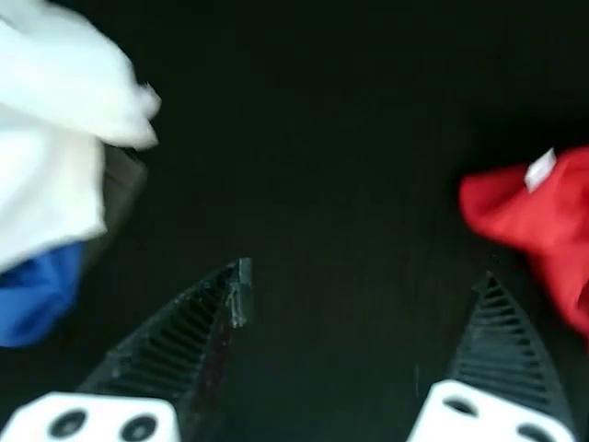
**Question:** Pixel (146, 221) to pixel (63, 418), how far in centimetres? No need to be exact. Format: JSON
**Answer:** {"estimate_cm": 23}

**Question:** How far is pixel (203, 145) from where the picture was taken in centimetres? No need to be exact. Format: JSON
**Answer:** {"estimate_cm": 29}

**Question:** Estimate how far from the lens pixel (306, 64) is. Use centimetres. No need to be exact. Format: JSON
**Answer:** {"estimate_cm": 28}

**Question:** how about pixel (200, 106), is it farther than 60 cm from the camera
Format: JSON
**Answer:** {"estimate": false}

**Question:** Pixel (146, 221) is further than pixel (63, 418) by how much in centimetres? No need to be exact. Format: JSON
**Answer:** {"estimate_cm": 22}

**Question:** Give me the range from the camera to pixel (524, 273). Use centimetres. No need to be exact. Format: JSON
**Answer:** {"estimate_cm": 27}

